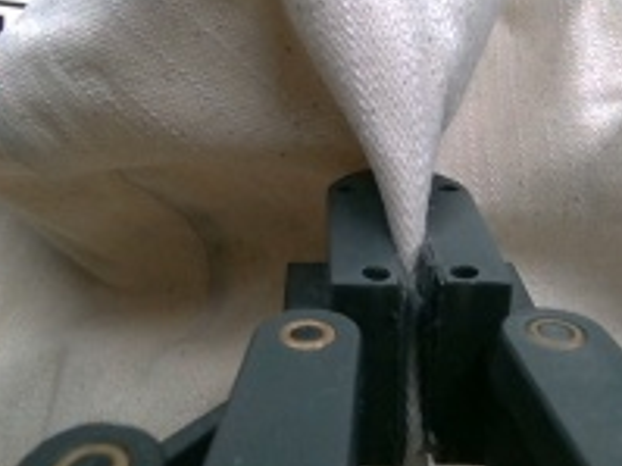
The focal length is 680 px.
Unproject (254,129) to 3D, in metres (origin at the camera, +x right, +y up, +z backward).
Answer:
(-0.009, 0.017, -0.112)

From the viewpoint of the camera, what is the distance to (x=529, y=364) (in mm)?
69

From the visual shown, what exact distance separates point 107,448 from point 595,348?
0.161ft

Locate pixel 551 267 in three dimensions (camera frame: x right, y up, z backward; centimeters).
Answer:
(5.8, -0.8, -16.4)

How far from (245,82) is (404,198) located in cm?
3.5

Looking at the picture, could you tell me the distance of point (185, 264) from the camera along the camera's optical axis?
152 millimetres

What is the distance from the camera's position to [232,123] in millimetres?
111

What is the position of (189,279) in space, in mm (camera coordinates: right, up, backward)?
(-27, -10, -154)

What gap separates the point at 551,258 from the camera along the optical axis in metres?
0.163

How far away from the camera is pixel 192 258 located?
152mm

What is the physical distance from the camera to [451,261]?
85 millimetres

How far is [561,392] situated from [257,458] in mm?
29

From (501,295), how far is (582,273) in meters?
0.095

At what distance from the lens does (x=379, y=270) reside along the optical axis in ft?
0.278

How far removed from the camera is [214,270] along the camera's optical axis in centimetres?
15.1

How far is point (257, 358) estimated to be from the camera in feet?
0.227
